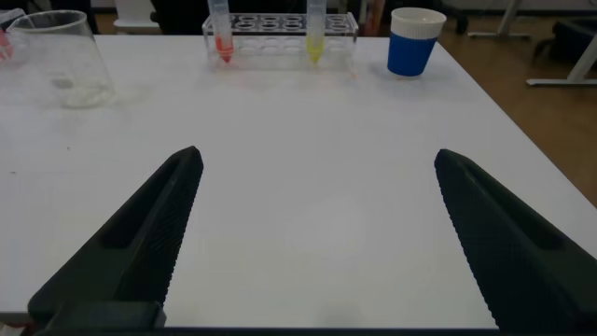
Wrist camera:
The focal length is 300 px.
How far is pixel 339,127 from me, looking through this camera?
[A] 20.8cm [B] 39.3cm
B
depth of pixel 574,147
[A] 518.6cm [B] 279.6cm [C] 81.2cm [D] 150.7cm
D
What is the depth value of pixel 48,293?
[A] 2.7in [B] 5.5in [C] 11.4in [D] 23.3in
A
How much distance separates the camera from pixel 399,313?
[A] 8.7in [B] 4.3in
A
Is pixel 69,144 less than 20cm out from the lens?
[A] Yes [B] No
B
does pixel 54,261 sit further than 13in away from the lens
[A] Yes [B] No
B
